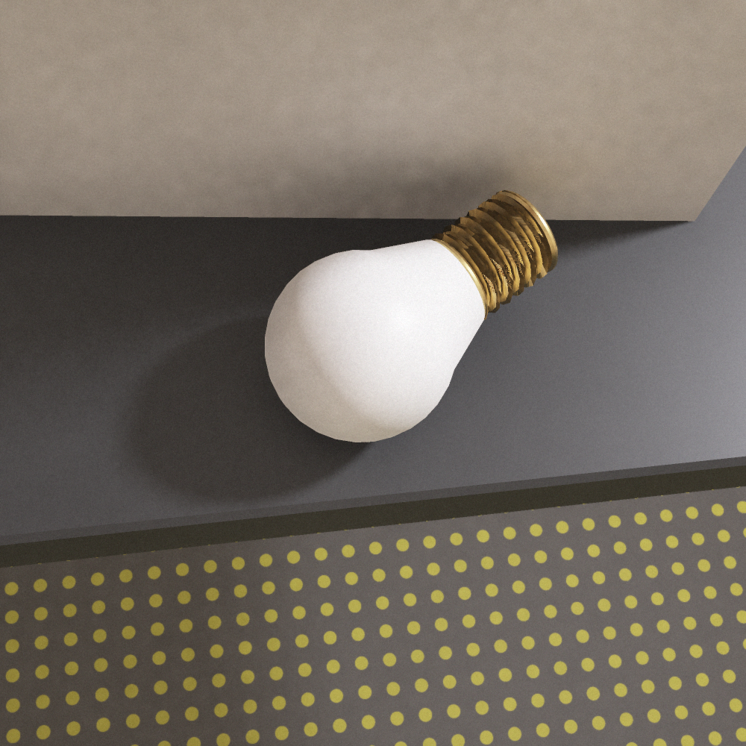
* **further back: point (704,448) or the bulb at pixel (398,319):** point (704,448)
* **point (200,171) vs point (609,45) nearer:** point (609,45)
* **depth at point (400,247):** 28.1cm
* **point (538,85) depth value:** 26.4cm
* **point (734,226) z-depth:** 32.9cm
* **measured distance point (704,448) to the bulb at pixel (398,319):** 10.0cm
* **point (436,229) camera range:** 32.3cm
